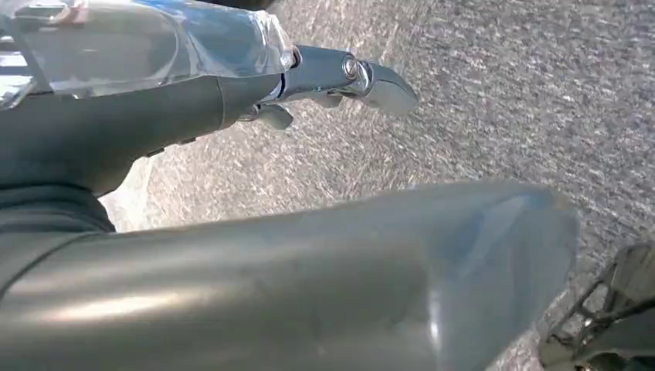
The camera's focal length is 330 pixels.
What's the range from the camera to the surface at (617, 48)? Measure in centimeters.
In this image, the depth of the surface at (617, 48) is roughly 16.6 centimeters.
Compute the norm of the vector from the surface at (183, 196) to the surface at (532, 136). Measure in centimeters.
The surface at (183, 196) and the surface at (532, 136) sit about 43.7 centimeters from each other.
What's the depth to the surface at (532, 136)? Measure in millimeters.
The range from the camera to the surface at (532, 136) is 190 millimeters.
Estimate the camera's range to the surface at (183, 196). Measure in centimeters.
The z-distance from the camera to the surface at (183, 196) is 47.4 centimeters.
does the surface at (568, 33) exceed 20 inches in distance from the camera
No.
